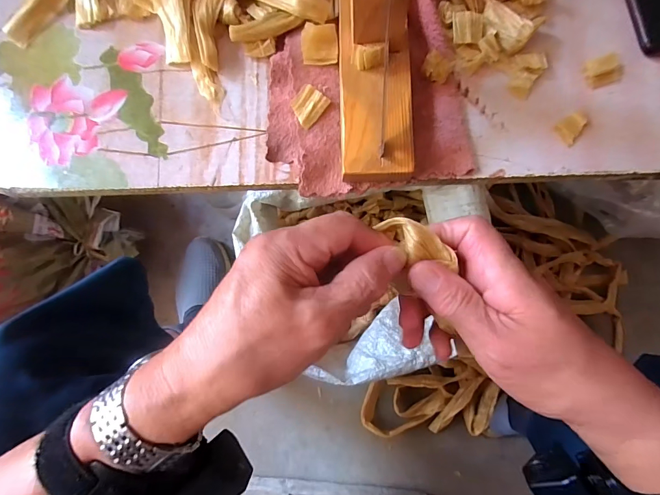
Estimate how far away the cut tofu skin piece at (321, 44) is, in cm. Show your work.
Opposite edges: (319, 24), (319, 65)
Physical size ≈ 2.9 cm
Size in pixels = 65 - 24 = 41 px
Focal length ≈ 370 px
Distance from the camera = focal length * physical size / size in pixels = 370 * 2.9 / 41 = 26.2 cm
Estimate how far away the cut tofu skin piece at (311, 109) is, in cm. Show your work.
Opposite edges: (323, 93), (299, 124)
Physical size ≈ 2.7 cm
Size in pixels = sqrt((323 - 299)^2 + (124 - 93)^2) = 39 px
Distance from the camera = focal length * physical size / size in pixels = 370 * 2.7 / 39 = 25.6 cm
